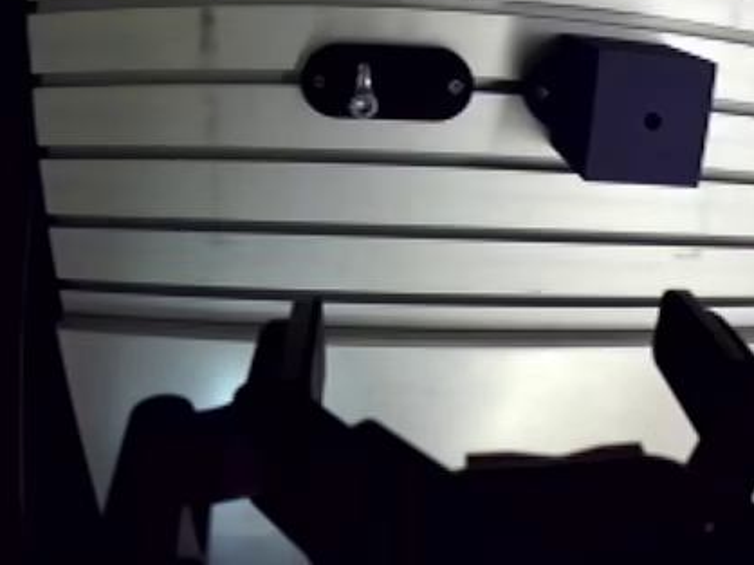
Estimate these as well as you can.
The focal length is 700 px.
At which pixel can you see a dark blue block, and how far away, in inches?

(625, 112), 14.1 inches

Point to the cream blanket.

not found

